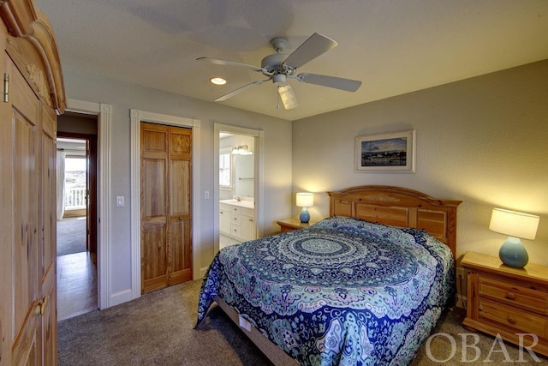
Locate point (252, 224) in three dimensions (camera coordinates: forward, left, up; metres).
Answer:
(4.39, 0.41, -0.77)

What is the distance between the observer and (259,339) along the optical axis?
1804 millimetres

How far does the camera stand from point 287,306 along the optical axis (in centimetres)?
153

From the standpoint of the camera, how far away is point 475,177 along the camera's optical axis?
2.52m

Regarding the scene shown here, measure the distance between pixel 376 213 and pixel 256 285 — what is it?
211 centimetres

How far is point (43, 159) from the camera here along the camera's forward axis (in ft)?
3.54

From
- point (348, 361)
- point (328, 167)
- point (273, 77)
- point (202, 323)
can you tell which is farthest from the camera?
point (328, 167)

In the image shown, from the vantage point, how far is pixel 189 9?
1.50 metres

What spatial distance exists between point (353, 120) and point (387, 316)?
9.09 feet

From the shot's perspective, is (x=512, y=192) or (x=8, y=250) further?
(x=512, y=192)

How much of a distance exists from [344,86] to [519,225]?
1947 millimetres

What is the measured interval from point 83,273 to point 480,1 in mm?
5175

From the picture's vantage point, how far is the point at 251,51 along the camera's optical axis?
1.97 metres

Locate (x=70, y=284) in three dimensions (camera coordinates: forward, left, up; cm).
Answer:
(314, 271, -135)

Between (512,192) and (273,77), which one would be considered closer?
(273,77)

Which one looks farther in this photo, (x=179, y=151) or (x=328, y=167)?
(x=328, y=167)

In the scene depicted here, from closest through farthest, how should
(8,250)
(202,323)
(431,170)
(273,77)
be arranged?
(8,250) → (273,77) → (202,323) → (431,170)

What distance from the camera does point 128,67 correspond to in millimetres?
2281

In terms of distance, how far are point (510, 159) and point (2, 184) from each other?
137 inches

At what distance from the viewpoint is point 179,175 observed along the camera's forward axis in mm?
3084

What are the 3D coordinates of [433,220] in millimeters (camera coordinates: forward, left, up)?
(2740, -1859, -439)

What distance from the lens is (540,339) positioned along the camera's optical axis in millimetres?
1918

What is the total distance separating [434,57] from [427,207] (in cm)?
161
